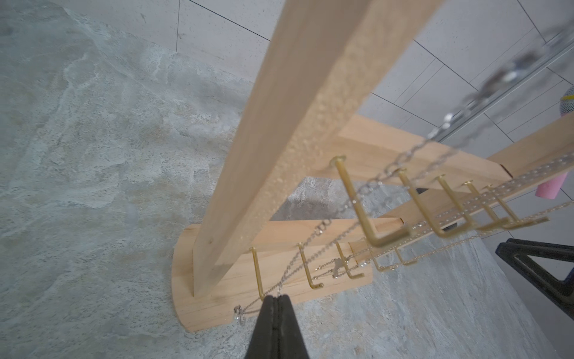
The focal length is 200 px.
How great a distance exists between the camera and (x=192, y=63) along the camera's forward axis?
0.339m

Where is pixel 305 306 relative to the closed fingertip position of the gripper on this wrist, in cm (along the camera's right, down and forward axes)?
(2.8, 6.9, 12.2)

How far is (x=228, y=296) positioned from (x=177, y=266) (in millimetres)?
53

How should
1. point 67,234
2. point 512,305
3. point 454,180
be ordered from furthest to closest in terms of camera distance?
point 512,305, point 67,234, point 454,180

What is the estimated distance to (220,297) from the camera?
18.3 centimetres

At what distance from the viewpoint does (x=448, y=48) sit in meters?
0.467

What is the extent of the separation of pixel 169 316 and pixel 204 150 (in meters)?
0.173

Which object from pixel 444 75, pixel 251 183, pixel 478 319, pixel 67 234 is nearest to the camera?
pixel 251 183

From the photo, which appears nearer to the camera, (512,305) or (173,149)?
(173,149)

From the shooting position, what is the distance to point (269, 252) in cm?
21.7

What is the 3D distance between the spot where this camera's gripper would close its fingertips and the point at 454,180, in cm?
12.4

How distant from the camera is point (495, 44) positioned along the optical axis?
47.2 cm

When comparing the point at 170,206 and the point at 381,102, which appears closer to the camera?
the point at 170,206

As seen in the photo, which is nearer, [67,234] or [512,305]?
[67,234]

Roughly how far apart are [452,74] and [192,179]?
671 millimetres

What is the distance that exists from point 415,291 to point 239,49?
0.497 meters

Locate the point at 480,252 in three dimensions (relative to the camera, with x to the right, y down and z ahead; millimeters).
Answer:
(472, 140, 468)

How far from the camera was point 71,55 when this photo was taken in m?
0.246

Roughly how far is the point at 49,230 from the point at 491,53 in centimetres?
84.2

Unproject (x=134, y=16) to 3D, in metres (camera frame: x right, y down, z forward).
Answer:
(-0.229, -0.256, 0.321)

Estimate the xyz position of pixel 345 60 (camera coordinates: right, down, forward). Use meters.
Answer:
(0.012, -0.022, 0.037)

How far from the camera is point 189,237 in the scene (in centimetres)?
19.4

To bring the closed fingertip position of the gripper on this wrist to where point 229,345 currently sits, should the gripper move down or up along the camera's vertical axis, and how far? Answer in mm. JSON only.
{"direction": "down", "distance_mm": 75}

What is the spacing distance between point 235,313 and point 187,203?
0.113m

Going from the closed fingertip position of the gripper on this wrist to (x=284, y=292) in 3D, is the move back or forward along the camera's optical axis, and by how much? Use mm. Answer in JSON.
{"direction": "forward", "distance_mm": 117}

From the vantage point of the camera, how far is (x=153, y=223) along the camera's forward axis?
19.2 centimetres

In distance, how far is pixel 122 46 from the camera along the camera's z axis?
0.288 meters
